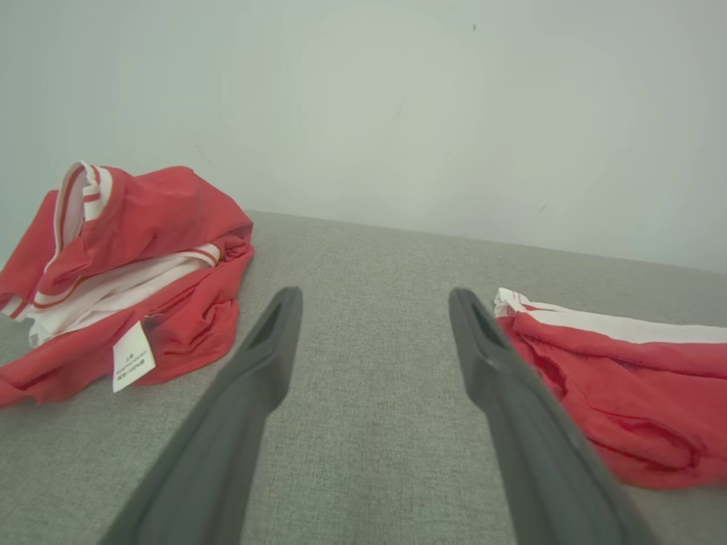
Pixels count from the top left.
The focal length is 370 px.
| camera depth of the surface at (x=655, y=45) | 20.0 inches |
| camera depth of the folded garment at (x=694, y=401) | 8.4 inches |
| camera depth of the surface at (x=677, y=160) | 22.6 inches |
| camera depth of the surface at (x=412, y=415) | 8.6 inches |
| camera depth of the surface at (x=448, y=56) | 20.8 inches |
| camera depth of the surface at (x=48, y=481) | 6.7 inches |
